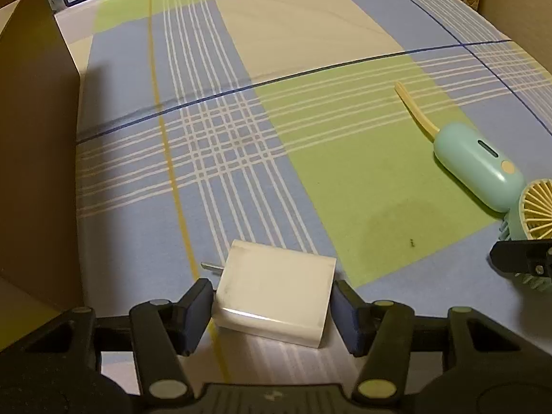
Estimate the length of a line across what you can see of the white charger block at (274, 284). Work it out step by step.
Actual size ≈ 4.1 cm
Opposite edges: (264, 337), (281, 248)
Apparent size = sqrt((281 - 264)^2 + (337 - 248)^2) = 91 px
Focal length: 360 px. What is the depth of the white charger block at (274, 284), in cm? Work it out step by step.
Distance = focal length * actual size / apparent size = 360 * 4.1 / 91 = 16.2 cm
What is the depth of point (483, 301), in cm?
16.9
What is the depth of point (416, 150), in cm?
23.1
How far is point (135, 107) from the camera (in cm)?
26.7
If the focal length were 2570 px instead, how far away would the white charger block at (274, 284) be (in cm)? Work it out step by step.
Distance = focal length * actual size / apparent size = 2570 * 4.1 / 91 = 115.8 cm
